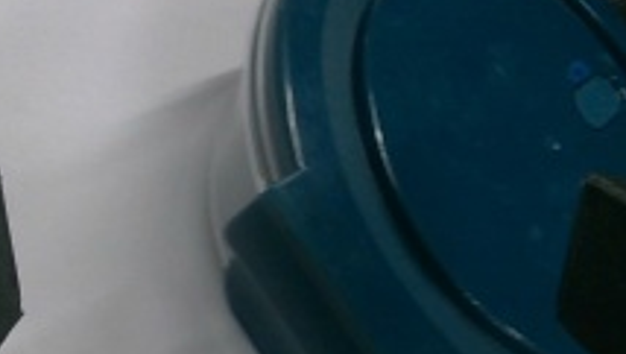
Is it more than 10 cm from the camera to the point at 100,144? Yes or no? Yes
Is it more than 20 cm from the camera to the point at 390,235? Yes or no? No
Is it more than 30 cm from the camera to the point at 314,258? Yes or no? No
